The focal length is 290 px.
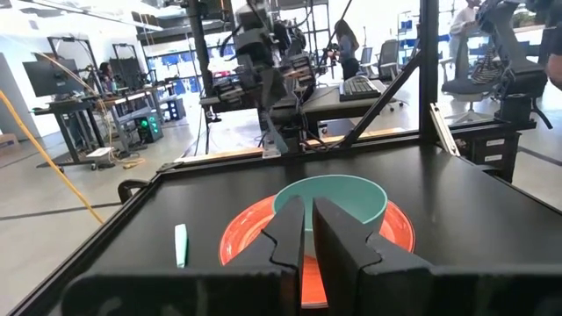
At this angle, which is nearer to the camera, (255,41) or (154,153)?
(255,41)

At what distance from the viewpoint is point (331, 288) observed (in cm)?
8.1

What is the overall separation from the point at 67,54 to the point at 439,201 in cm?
476.1

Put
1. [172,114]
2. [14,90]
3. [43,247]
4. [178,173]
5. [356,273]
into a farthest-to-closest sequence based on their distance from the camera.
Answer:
[172,114]
[14,90]
[43,247]
[178,173]
[356,273]

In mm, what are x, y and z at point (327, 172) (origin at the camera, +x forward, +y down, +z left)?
(644, 27, -99)

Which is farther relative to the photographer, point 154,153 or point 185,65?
point 185,65

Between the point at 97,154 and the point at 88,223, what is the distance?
1622mm

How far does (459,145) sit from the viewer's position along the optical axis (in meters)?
0.730

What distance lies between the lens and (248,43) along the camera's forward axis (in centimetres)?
46.9

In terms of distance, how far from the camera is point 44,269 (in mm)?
1753

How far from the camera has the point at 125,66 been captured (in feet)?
13.519

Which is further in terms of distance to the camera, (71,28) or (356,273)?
(71,28)

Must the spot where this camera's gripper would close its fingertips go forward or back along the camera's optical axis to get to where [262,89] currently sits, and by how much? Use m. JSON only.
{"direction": "forward", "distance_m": 0.373}

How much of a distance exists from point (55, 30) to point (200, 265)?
5175 mm

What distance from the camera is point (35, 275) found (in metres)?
1.718

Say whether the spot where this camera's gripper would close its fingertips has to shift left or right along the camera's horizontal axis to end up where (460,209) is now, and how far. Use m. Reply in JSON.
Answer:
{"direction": "right", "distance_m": 0.265}

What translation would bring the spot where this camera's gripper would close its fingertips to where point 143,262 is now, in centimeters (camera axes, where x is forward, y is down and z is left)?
(32.2, 13.7, 22.3)

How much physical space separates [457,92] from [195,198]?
3085 mm

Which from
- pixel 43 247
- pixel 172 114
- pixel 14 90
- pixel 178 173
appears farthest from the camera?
pixel 172 114

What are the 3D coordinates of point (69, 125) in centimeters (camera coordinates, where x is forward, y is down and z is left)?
(361.4, -44.5, 274.0)

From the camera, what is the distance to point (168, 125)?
17.775 ft

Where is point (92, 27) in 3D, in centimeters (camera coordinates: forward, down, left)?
(430.5, -203.6, 291.7)

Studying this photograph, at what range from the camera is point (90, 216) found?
235.7cm

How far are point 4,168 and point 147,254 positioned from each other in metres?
5.349

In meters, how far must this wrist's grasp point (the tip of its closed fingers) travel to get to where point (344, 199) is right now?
0.320

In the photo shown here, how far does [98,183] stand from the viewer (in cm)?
305.2

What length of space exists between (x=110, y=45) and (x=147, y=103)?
1.081 meters
